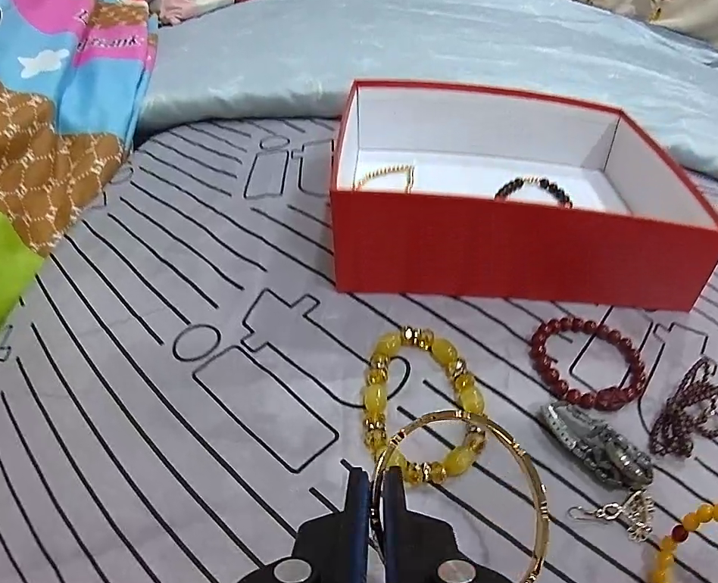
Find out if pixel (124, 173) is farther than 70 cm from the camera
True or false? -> false
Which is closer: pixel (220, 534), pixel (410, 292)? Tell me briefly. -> That's pixel (220, 534).
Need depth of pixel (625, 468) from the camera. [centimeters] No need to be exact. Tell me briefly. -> 16 cm from the camera.
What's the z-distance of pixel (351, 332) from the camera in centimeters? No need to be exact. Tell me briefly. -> The camera is 24 cm from pixel (351, 332).
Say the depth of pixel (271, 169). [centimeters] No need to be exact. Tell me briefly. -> Roughly 36 cm from the viewpoint.
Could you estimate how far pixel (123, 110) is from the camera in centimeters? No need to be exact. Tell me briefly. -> Approximately 41 cm.
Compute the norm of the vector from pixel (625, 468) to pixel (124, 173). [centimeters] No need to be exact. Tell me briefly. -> I get 43 cm.
